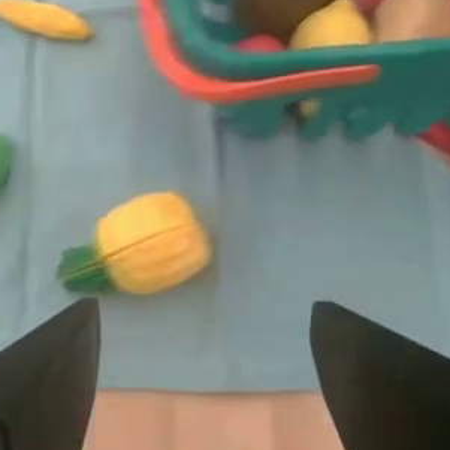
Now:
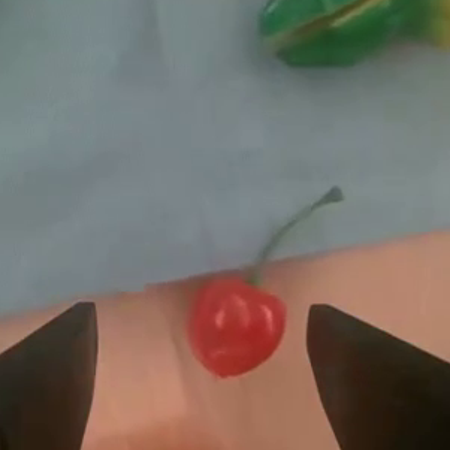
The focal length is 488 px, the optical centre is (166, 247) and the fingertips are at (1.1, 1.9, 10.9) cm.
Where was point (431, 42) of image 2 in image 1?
[124, 290]
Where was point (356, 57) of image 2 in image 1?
[93, 291]
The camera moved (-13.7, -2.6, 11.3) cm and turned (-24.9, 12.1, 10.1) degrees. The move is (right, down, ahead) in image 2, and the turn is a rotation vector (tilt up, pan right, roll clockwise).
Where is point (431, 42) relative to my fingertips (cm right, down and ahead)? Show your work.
In image 1: (124, 290)
Lens distortion: small
Corrected for the turn = (124, 290) rotated by (24.9, -12.1, -10.1) degrees = (-1, 86)
Parallax in x = -1 - 431 = -432 px
Pixels from centre = -1 - 166 = -167 px
Depth = (focal length * move right - pixels from centre * move ahead) / parallax = (488 * (-13.7) - (-167) * 11.3) / (-432) = (-6685.6 - (-1887.1)) / (-432) = -4798.5 / (-432) = 11.1 cm
Right of the camera = (x - centre x) * depth / focal length = (431 - 166) * 11.1 / 488 = 6.0 cm
Down from the camera = (y - centre y) * depth / focal length = (42 - 247) * 11.1 / 488 = -4.7 cm
Offset = (right, down, depth) - fingertips = (6.0, -4.7, 11.1) - (1.1, 1.9, 10.9) = (4.9, -6.6, 0.2) cm
Is that point where the fingertips would close? no
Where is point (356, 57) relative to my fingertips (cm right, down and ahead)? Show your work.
In image 1: (93, 291)
Lens distortion: small
Corrected for the turn = (93, 291) rotated by (24.9, -12.1, -10.1) degrees = (-36, 92)
Parallax in x = -36 - 356 = -392 px
Pixels from centre = -36 - 166 = -202 px
Depth = (focal length * move right - pixels from centre * move ahead) / parallax = (488 * (-13.7) - (-202) * 11.3) / (-392) = (-6685.6 - (-2282.6)) / (-392) = -4403 / (-392) = 11.2 cm
Right of the camera = (x - centre x) * depth / focal length = (356 - 166) * 11.2 / 488 = 4.4 cm
Down from the camera = (y - centre y) * depth / focal length = (57 - 247) * 11.2 / 488 = -4.4 cm
Offset = (right, down, depth) - fingertips = (4.4, -4.4, 11.2) - (1.1, 1.9, 10.9) = (3.3, -6.3, 0.3) cm
Is that point where the fingertips would close? no
